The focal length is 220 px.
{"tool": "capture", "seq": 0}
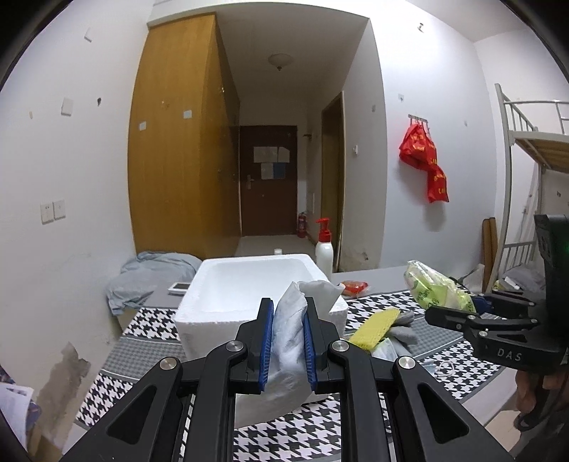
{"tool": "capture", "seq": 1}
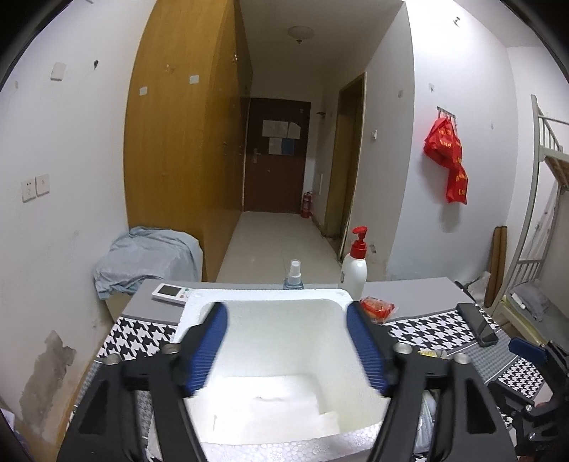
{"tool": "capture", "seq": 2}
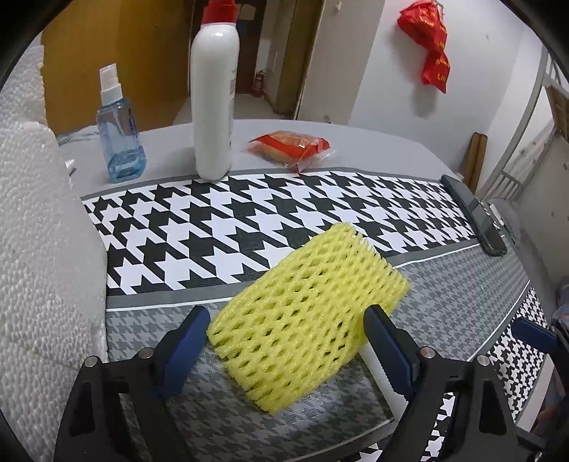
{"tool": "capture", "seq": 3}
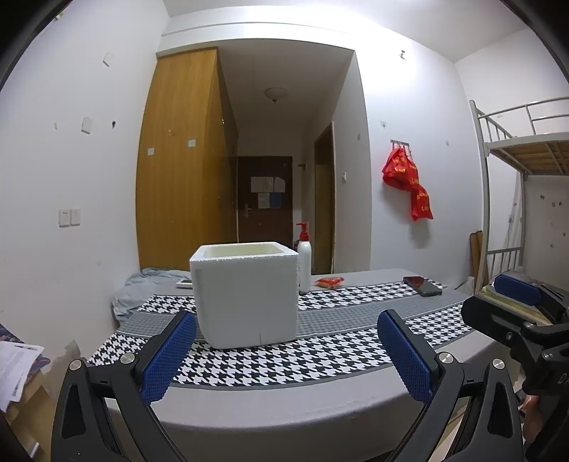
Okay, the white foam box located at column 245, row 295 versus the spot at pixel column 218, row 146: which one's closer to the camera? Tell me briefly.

The white foam box located at column 245, row 295.

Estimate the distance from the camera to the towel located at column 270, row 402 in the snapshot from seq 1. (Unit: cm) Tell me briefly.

The depth is 23.3cm.

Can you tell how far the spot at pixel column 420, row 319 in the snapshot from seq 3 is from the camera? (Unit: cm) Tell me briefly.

Looks like 40.7cm.

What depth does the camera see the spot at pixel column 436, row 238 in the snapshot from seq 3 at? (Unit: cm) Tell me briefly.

It's roughly 167.9cm from the lens.

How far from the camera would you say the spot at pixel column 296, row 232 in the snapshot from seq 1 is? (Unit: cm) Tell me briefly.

The depth is 305.5cm.

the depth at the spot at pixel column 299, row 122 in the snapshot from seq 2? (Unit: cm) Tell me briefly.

Maybe 31.4cm.

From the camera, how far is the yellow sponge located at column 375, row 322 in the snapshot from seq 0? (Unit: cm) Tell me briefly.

Around 37.7cm.

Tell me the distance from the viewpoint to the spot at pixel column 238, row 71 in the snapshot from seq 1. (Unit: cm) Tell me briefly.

169.4cm.

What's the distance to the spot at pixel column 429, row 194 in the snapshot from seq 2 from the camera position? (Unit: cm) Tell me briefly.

25.5cm, roughly.

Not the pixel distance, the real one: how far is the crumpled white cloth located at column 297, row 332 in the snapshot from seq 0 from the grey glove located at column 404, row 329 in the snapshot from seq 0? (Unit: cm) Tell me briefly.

roughly 34.1cm

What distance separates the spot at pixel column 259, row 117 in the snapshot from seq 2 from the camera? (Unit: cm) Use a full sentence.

The spot at pixel column 259, row 117 in the snapshot from seq 2 sits about 219.4cm away.

